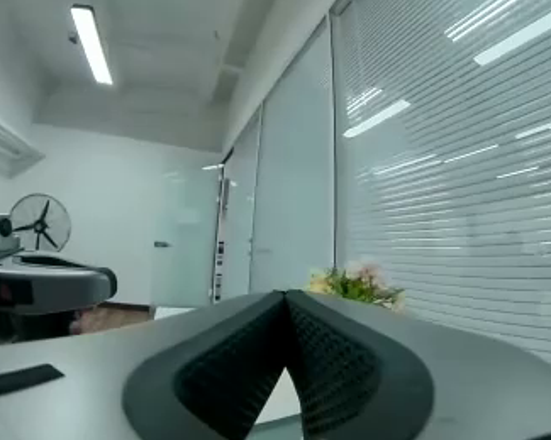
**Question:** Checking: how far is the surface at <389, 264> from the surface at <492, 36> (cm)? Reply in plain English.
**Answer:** I get 59.4 cm.

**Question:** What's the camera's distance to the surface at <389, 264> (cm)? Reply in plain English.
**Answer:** It's about 64.6 cm away.

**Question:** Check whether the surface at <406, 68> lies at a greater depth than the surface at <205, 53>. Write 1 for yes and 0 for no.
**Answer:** 0

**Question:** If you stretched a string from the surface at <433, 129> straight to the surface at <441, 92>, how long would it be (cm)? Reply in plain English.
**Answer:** Best guess: 9.3 cm.

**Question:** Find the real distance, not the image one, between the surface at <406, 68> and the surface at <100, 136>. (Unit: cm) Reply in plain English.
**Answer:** Approximately 319.8 cm.

